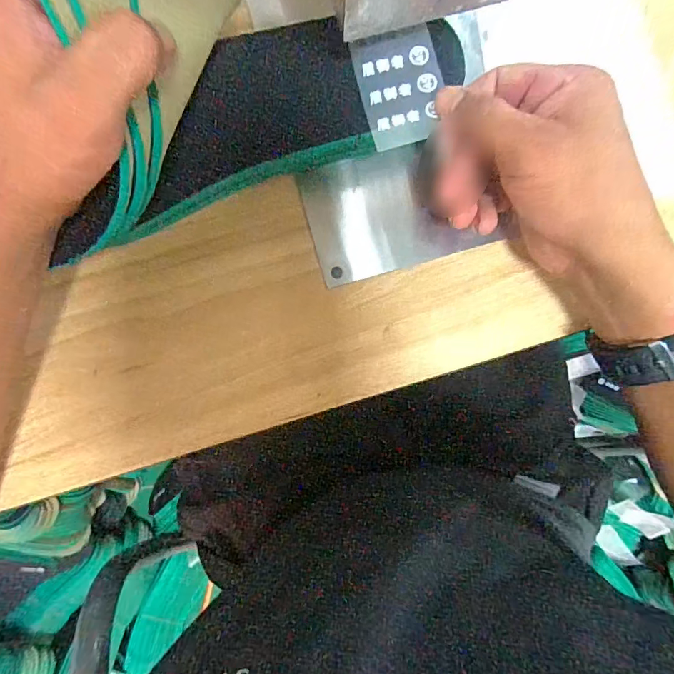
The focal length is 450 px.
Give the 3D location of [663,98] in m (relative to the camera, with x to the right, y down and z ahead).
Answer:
(0.202, -0.147, 0.276)

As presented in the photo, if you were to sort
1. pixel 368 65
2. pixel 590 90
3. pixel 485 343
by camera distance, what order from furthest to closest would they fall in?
1. pixel 485 343
2. pixel 368 65
3. pixel 590 90

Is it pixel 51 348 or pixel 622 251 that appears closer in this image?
pixel 622 251

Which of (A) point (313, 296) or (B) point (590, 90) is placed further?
(A) point (313, 296)

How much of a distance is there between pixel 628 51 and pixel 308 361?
0.894ft

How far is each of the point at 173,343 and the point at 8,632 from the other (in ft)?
2.743

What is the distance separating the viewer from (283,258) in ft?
0.875

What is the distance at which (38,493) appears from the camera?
0.254 m

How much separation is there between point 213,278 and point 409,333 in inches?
4.77

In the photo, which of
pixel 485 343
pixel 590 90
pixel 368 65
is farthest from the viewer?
pixel 485 343

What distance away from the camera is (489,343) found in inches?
10.60

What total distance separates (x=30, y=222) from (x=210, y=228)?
97mm

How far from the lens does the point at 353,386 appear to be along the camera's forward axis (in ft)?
0.867

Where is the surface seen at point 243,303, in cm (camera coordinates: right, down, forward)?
(-5.6, -2.0, 26.5)

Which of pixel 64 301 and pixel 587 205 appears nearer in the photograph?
pixel 587 205

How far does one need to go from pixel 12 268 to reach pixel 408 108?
0.676 feet

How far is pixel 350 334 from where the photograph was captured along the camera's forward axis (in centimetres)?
26.5

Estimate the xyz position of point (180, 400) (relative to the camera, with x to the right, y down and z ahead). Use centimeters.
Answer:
(-9.1, 3.7, 26.1)

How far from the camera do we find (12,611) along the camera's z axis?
0.763 m

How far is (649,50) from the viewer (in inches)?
10.78

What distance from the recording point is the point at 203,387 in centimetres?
26.1

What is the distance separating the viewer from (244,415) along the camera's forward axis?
10.24 inches

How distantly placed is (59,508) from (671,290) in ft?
2.716
